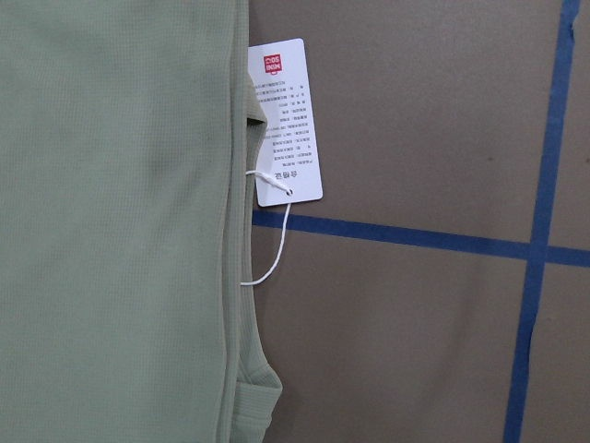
Let me know the depth of the point at <136, 236>. 0.265 metres
Can you tell how far the point at <340, 110> is from the camera? 0.263 metres
What distance separates the point at <145, 26> from the camera? 0.262 metres
What distance separates the point at <279, 315> from the camera? 0.266 metres
What's the camera depth reading for the point at <216, 223>? 0.262 metres
How far does the point at <300, 271> lie from the point of view of this shot? 0.265 metres
